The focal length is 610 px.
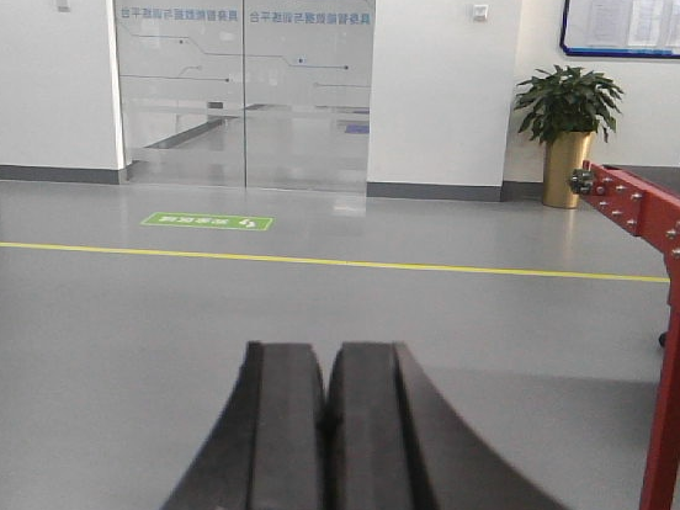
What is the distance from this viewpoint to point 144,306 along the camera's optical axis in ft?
7.83

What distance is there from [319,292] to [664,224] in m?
1.63

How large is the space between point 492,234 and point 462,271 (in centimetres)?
67.1

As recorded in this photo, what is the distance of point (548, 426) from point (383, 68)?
284.8 centimetres

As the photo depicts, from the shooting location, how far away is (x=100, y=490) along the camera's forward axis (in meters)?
1.42

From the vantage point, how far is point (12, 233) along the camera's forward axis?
3.22m

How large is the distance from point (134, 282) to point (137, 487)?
131.6cm

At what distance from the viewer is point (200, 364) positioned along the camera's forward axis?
197.9cm

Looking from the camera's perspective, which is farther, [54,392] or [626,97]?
[626,97]

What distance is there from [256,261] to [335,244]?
18.76 inches

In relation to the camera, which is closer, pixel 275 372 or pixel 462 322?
pixel 275 372

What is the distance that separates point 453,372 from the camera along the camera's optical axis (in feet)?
6.53

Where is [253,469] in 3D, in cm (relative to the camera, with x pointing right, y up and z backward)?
(-1.2, -2.9, -8.6)

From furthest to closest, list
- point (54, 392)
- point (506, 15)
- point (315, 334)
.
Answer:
point (506, 15) > point (315, 334) > point (54, 392)

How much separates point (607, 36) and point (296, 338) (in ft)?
10.58

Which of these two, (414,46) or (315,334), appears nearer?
(315,334)

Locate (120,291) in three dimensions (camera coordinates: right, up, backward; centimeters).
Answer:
(-90.9, -15.0, -252.4)

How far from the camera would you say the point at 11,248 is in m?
3.01

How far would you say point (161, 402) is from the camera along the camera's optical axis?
176.8cm

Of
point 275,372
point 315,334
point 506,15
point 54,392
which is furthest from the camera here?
point 506,15

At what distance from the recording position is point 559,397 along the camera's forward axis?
73.87 inches

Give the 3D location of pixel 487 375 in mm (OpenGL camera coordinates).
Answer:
(466, -380, -1979)

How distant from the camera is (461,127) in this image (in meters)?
4.06
